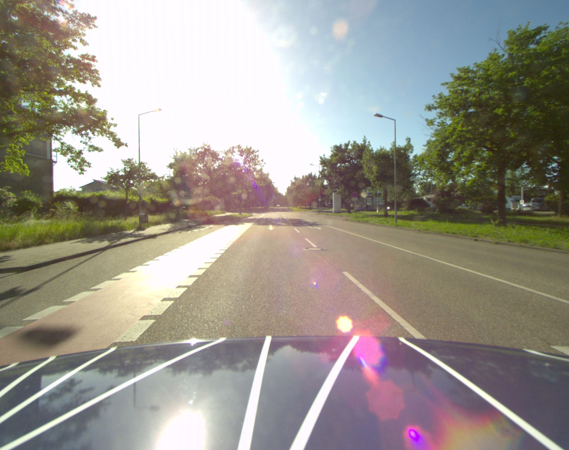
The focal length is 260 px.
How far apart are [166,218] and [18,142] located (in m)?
12.6

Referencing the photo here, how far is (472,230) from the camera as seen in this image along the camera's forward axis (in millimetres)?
14351

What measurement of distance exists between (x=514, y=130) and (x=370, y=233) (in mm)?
8244

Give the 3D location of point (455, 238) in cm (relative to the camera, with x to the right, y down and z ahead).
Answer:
(860, 65, 1367)

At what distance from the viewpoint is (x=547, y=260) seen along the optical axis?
8865 millimetres

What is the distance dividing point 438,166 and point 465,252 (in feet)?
26.8

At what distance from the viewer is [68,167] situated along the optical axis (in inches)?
519

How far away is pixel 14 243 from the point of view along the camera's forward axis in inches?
380

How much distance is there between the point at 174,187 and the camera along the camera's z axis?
31.5 metres

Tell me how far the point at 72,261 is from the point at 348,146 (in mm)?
33791

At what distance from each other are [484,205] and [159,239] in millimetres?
29380

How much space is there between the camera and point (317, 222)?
25189mm

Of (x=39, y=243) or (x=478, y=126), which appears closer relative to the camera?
(x=39, y=243)

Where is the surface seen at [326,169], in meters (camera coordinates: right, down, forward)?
(6.62, -9.01, 41.81)

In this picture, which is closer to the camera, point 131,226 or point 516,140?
point 516,140

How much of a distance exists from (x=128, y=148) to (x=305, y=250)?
11.4 meters

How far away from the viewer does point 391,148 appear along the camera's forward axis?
25.4 metres

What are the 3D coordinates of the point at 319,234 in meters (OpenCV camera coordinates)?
(1.94, 0.54, 14.90)

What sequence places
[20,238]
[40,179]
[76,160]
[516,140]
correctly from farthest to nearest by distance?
[40,179] → [76,160] → [516,140] → [20,238]

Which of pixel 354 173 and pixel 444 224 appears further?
pixel 354 173

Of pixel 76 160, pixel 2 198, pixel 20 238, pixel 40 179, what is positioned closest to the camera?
pixel 20 238

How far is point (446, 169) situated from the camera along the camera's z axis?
50.4 ft

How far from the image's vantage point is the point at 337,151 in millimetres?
37155
